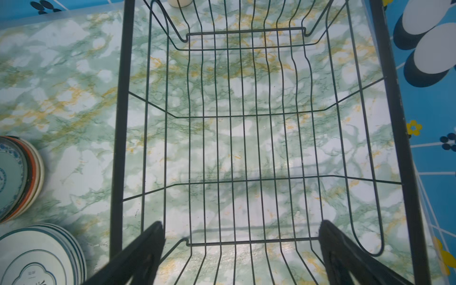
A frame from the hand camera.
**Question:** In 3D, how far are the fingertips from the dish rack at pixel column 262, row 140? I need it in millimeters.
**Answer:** Roughly 235 mm.

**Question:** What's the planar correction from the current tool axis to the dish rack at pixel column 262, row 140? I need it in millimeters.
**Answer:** Right 48 mm, down 57 mm.

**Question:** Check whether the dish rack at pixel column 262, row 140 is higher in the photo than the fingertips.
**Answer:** Yes.

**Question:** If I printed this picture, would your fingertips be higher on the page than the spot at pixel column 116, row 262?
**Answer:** Yes.

